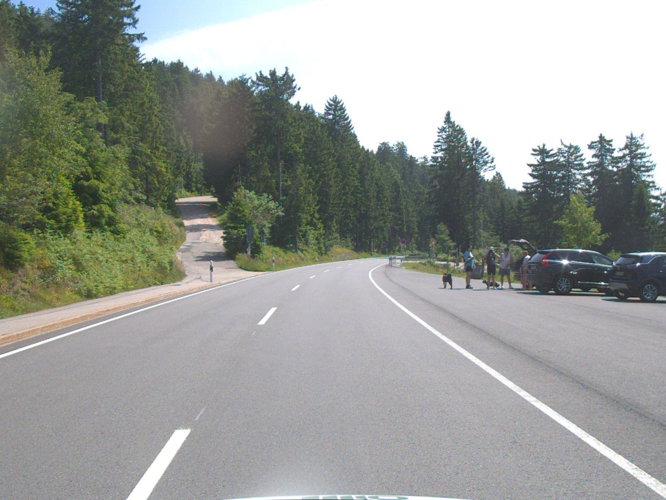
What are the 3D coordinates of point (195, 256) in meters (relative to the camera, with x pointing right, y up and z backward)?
(-12.14, -0.50, -59.17)

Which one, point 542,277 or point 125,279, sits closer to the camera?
point 542,277

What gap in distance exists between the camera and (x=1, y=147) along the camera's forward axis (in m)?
19.4

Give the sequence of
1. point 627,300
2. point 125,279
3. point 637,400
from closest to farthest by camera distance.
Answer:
1. point 637,400
2. point 627,300
3. point 125,279

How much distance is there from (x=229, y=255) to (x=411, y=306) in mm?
42312

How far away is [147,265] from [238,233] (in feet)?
80.6

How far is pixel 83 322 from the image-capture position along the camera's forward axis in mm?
14173

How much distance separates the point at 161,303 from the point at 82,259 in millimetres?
6829

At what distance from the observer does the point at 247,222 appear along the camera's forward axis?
2322 inches

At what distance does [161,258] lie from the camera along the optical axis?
34363 mm

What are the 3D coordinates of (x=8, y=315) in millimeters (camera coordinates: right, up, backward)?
(-7780, -1495, -15989)

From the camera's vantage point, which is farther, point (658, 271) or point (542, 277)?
point (542, 277)

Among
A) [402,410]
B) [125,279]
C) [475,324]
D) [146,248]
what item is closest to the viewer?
[402,410]

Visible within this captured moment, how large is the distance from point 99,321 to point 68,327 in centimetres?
118

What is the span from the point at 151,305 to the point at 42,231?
875 cm

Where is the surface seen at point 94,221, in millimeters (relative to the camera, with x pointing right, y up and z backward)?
(-10910, 1236, -30485)

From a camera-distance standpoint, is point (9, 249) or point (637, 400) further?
point (9, 249)

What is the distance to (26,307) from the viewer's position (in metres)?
17.1

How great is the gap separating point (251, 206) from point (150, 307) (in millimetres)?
42331

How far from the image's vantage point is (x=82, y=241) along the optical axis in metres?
26.6

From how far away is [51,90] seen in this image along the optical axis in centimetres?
1970

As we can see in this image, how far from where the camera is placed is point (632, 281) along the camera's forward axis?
22.4 metres

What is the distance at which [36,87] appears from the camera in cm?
1954
